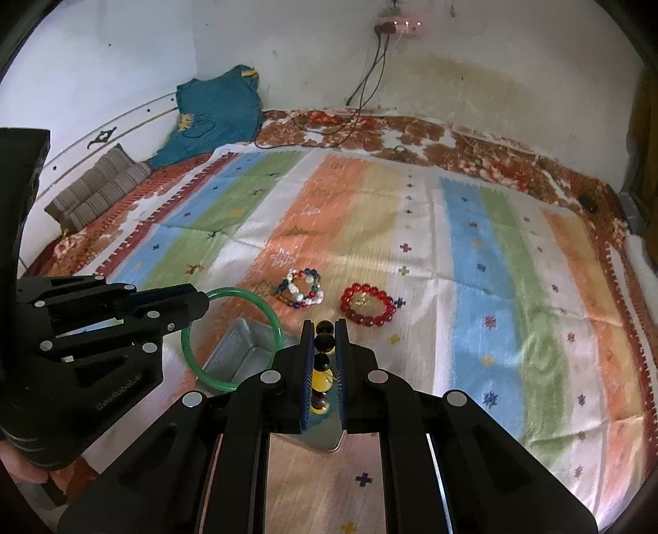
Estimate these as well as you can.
What is the Euclidean distance between pixel <444, 339> and pixel <410, 324>?
(A) 14.6 cm (B) 2.9 cm (C) 8.5 cm (D) 4.9 cm
D
Which is nearer in depth, pixel <457, 166> or pixel <297, 70>?
(A) pixel <297, 70> (B) pixel <457, 166>
B
I want to know how far pixel <444, 339> is from the camera.
(A) 28.7 cm (B) 45.8 cm
A
Say the depth of pixel <410, 324>.
(A) 15.4 cm (B) 30.7 cm (C) 122.7 cm (D) 61.4 cm
B
How long would a straight line from pixel <297, 70> to pixel <279, 216> be?
(A) 36.6 cm (B) 165.1 cm (C) 350.6 cm (D) 77.8 cm
D
Is the distance from the camera to pixel <494, 230> greater than the distance to pixel <346, 98>?
(A) Yes (B) No
B
Let me know the depth of pixel <279, 216>.
(A) 46.8 cm (B) 69.8 cm (C) 31.4 cm
A
